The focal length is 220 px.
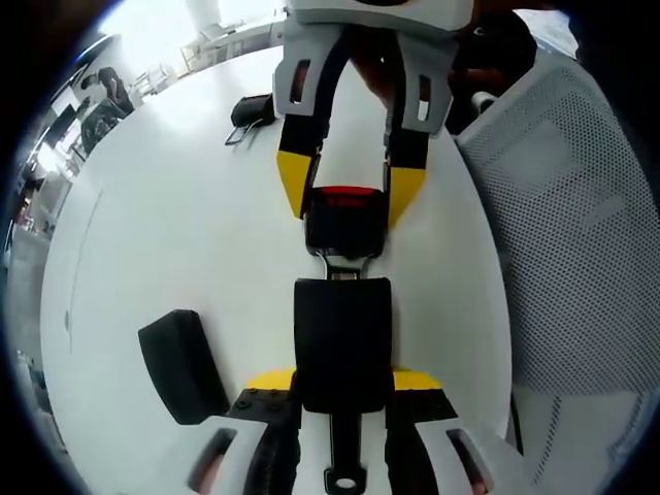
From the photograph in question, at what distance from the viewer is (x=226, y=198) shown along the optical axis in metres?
0.16

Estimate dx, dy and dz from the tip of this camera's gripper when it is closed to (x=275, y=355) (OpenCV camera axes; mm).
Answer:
(-44, 0, 10)

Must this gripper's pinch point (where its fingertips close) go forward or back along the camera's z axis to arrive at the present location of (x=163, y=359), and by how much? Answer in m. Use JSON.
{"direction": "back", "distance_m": 0.021}

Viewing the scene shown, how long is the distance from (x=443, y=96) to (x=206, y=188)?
0.20 metres

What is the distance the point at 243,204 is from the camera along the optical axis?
0.16m

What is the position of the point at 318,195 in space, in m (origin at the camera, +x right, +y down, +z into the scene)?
(-0.014, -0.043, 0.134)

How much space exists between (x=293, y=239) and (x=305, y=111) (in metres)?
0.09

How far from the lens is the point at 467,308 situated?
5.23 inches

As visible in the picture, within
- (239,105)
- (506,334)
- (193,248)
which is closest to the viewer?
(506,334)

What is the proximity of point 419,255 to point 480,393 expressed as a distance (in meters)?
0.11

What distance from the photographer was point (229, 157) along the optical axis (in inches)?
7.03

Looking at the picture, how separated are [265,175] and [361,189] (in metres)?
0.09

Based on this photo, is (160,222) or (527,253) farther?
(160,222)

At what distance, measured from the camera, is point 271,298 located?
13.7 cm

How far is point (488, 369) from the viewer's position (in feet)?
0.39

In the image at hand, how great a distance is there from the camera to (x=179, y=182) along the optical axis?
0.17 m

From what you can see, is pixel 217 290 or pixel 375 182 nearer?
pixel 217 290

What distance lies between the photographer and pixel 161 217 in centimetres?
16.0

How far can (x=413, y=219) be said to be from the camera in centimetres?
15.4

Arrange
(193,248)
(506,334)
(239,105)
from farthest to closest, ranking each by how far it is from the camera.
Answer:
(239,105) > (193,248) > (506,334)

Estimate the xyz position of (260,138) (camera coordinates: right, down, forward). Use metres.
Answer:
(-0.081, -0.126, 0.185)

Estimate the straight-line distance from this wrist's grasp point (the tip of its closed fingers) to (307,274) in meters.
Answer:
0.06

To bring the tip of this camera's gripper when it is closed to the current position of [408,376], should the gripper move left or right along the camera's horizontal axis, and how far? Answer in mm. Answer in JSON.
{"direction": "right", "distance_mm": 28}

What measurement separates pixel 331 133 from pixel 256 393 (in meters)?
0.21

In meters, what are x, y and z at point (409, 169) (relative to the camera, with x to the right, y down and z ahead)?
(0.040, -0.053, 0.113)

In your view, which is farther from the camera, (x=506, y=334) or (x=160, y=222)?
(x=160, y=222)
